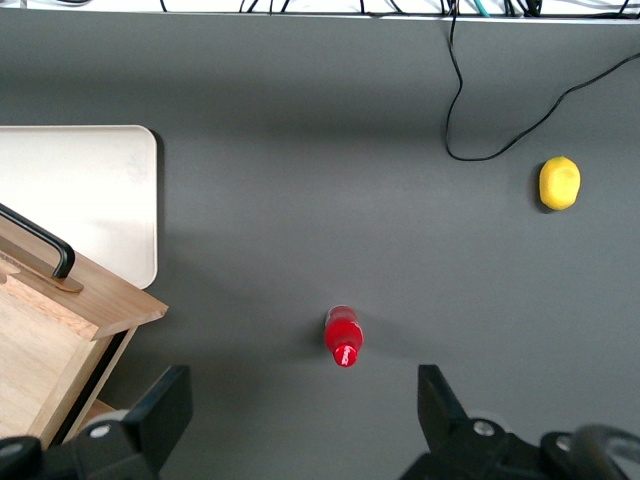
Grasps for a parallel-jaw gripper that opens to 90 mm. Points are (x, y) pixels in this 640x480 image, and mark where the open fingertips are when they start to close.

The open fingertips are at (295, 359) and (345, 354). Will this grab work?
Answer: No

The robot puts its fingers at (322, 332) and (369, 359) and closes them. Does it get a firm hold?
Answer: Yes

